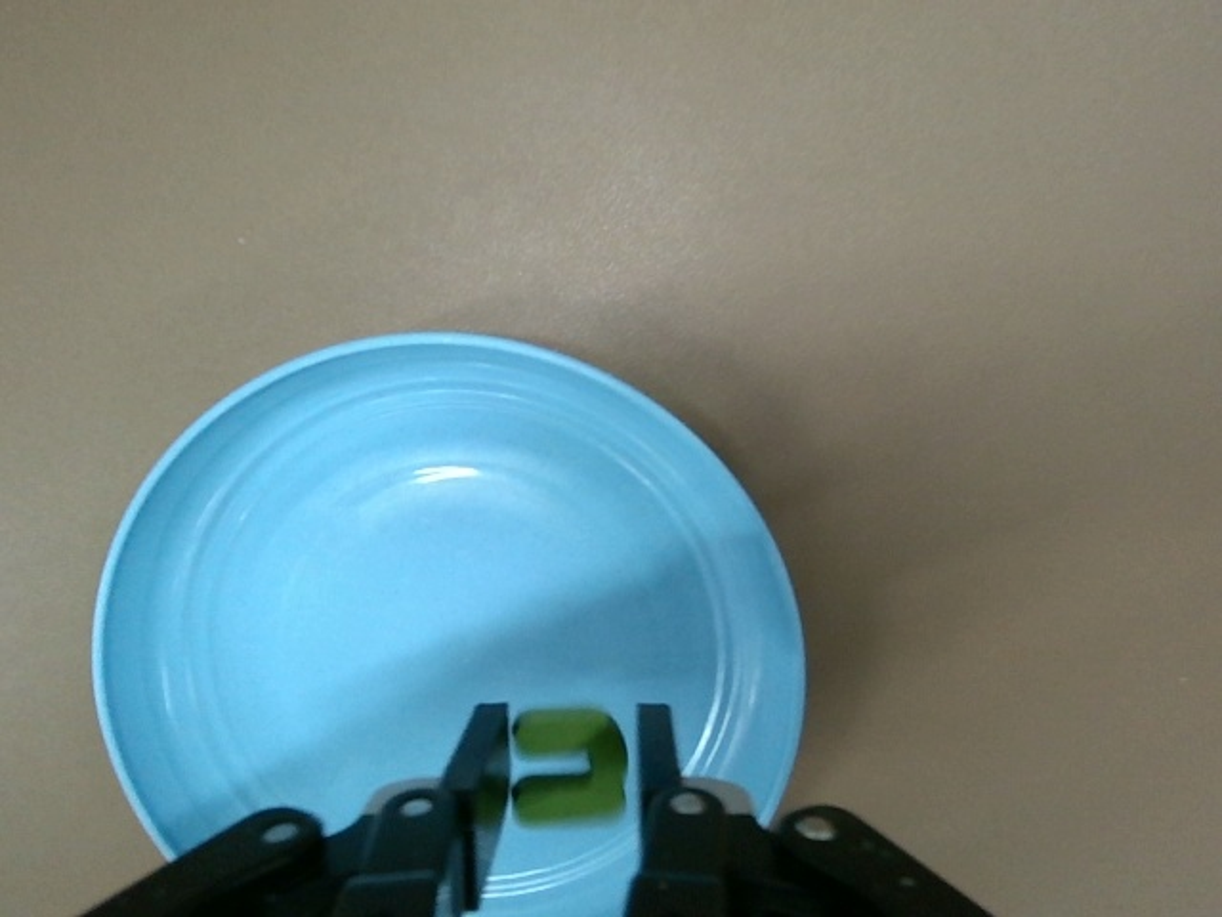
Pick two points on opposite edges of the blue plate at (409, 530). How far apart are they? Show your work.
Physical size ≈ 18.6 cm
Opposite edges: (97, 607), (781, 563)
Apparent size = √((781 - 97)² + (607 - 563)²) = 685 px
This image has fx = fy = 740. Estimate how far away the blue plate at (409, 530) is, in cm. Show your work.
Depth = focal length × physical size / apparent size = 740 × 18.6 / 685 = 20.1 cm
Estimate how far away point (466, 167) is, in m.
0.204
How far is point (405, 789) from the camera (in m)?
0.121
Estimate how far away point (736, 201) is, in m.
0.205
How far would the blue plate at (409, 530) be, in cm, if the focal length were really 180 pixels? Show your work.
Depth = focal length × physical size / apparent size = 180 × 18.6 / 685 = 4.9 cm
